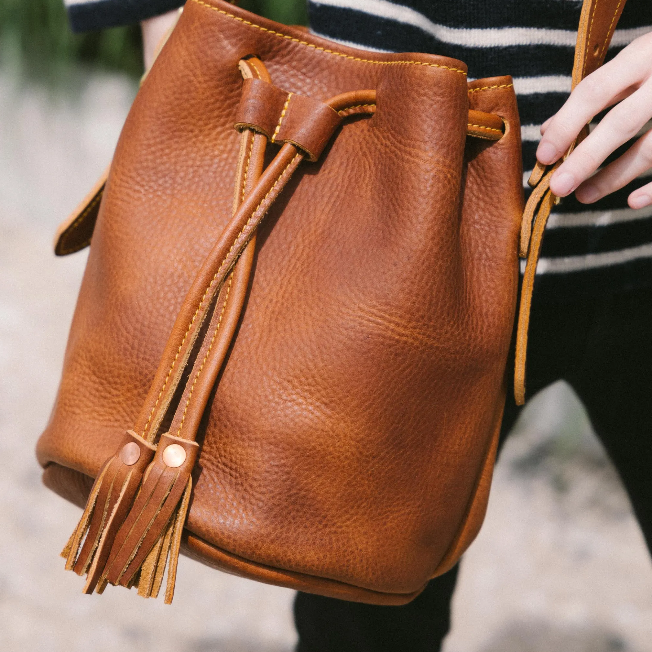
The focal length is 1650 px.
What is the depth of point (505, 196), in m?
0.709
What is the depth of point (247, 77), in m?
0.716
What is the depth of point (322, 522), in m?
0.697
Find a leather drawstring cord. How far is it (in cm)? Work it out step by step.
Position in the image: (200, 345)
Opposite edges: (90, 592), (314, 103)
Size in pixels = √((314 - 90)² + (592 - 103)²) = 538 px
Real size ≈ 22.7 cm
Distance = focal length · real size / size in pixels = 1650 · 22.7 / 538 = 69.6 cm
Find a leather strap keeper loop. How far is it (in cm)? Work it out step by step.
Position in the image: (287, 118)
Opposite edges: (240, 98), (332, 136)
Size in pixels = √((332 - 240)² + (136 - 98)²) = 100 px
Real size ≈ 4.3 cm
Distance = focal length · real size / size in pixels = 1650 · 4.3 / 100 = 71.0 cm
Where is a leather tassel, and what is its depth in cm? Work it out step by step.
Position in the image: (154, 517)
Opposite edges: (126, 585), (185, 439)
Size in pixels = √((185 - 126)² + (585 - 439)²) = 157 px
Real size ≈ 6.6 cm
Distance = focal length · real size / size in pixels = 1650 · 6.6 / 157 = 69.4 cm
